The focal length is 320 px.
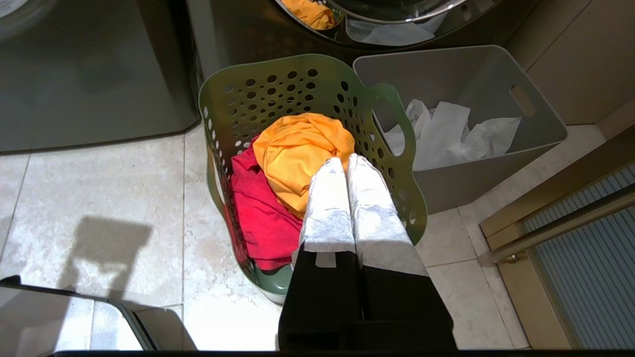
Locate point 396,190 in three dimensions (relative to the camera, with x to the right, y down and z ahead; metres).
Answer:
(0.123, 0.021, 0.521)

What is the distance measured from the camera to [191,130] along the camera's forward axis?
82.9cm

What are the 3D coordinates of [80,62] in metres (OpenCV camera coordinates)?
(-0.434, -0.207, 0.571)

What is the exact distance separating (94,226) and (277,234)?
40.6 centimetres

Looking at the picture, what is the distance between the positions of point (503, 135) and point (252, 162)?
1.706 feet

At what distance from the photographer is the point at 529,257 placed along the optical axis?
0.683 meters

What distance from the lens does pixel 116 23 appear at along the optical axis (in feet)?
1.747

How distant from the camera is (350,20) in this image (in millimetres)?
575

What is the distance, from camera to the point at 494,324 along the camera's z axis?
2.308 feet

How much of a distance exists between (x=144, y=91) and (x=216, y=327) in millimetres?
501

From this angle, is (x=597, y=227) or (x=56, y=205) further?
(x=56, y=205)

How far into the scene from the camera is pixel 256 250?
1.922 feet

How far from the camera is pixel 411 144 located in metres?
0.468

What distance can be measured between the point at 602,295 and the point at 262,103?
0.707 meters

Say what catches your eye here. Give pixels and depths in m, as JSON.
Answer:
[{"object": "solid grey plastic bin", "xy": [496, 74], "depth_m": 0.713}, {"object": "red-pink garment", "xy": [258, 217], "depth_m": 0.593}, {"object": "crumpled yellow-orange garment", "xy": [297, 148], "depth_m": 0.572}]

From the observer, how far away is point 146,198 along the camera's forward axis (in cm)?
72.1
